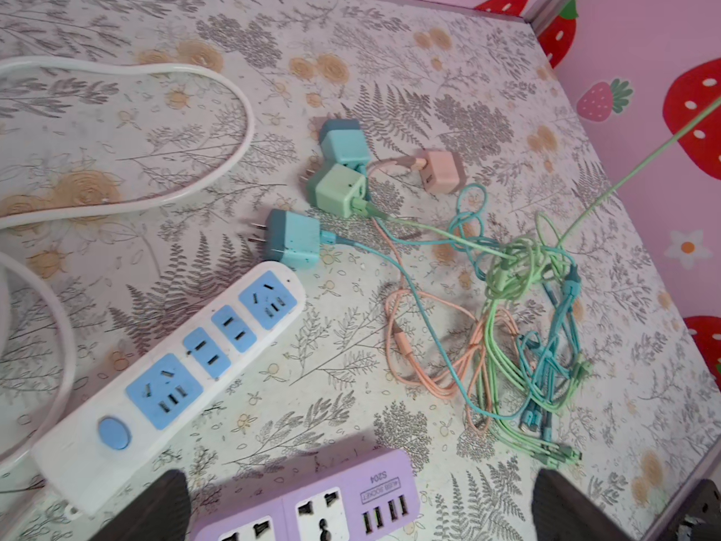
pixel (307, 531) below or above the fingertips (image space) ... below
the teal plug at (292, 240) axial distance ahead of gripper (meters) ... 0.228
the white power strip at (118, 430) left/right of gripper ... left
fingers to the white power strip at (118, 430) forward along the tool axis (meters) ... 0.096
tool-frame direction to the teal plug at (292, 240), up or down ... down
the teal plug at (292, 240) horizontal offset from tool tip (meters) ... 0.062 left
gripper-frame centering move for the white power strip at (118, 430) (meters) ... 0.147 left, 0.090 down
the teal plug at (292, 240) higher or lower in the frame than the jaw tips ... higher
